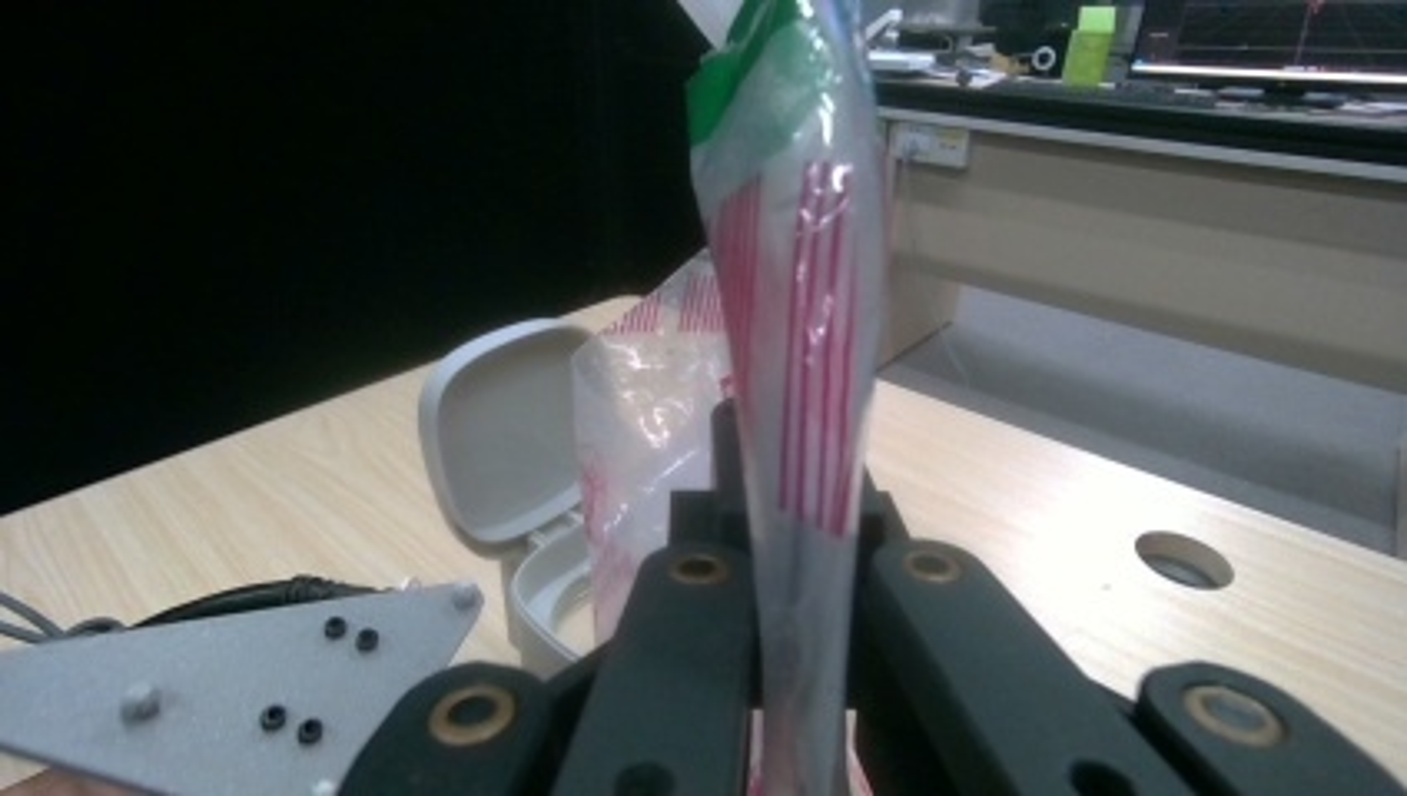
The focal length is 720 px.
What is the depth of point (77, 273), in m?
0.730
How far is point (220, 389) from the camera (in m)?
0.864
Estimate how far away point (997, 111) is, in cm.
134.4
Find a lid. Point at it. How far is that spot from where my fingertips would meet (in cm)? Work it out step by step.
Where the fingertips would meet: pixel (759, 439), depth: about 11.2 cm
Lid: pixel (496, 393), depth: about 24.2 cm
Forward = object depth - fingertip depth = 24.2 - 11.2 = 13.0 cm
Right of the fingertips: about -7.8 cm
Down from the fingertips: about -0.8 cm
Total distance = sqrt(forward^2 + right^2 + down^2) = sqrt(13.0^2 + (-7.8)^2 + (-0.8)^2) = 15.2 cm
